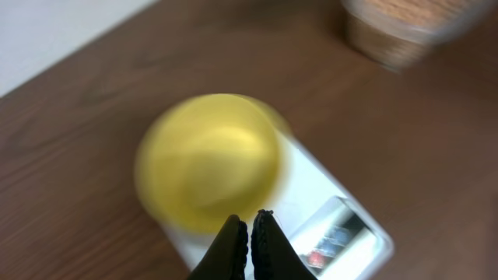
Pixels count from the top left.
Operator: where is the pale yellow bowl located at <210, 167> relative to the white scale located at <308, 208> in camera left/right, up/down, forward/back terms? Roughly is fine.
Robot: left by 92 mm, up by 38 mm, forward by 5 mm
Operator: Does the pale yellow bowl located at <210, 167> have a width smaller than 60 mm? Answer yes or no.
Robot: no
